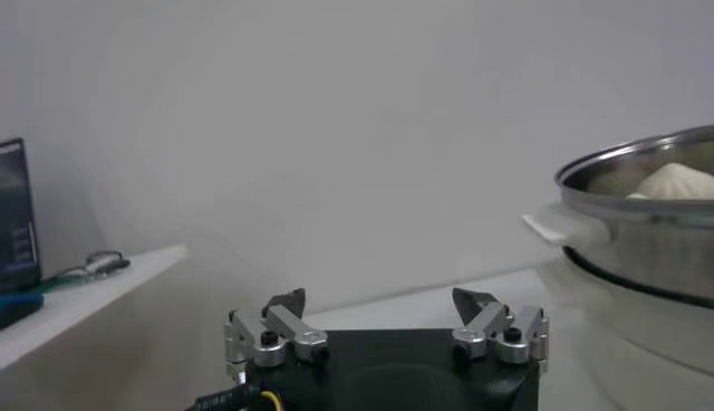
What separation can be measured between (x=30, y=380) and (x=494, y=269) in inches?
39.72

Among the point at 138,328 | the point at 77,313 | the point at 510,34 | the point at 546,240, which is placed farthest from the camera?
the point at 138,328

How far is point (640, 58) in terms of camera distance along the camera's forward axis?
59.1cm

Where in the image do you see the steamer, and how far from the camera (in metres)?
[657, 211], 0.242 metres

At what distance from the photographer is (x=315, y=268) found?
2.304ft

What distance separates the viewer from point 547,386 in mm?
391

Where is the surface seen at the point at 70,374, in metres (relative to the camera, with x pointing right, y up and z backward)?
(-0.627, -0.358, -0.785)

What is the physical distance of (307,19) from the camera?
61.8 centimetres

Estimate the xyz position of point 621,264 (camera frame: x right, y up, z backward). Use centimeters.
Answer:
(20.2, -4.2, -28.0)

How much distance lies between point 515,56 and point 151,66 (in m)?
0.636

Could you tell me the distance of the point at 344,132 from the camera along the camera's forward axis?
0.650 m

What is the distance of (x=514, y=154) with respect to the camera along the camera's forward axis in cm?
63.5

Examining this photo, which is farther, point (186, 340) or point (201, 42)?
point (186, 340)

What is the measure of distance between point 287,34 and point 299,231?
0.348 metres

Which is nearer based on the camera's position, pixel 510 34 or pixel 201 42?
pixel 510 34

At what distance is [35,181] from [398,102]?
2.360 ft

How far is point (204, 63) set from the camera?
64.5 centimetres

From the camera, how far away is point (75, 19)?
64.6 centimetres
